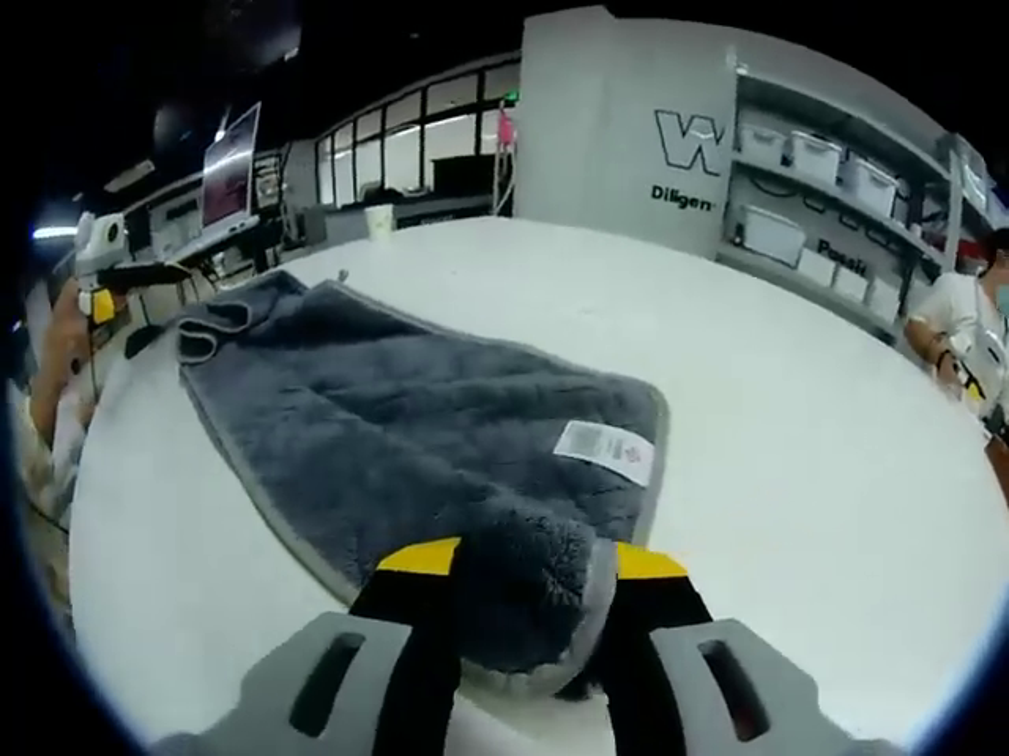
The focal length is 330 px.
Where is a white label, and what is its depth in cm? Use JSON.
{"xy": [606, 449], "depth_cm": 16.9}
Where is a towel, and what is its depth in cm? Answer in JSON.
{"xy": [426, 449], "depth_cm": 15.6}
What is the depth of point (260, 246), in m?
0.552
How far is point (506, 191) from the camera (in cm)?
236.0
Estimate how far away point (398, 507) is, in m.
0.124
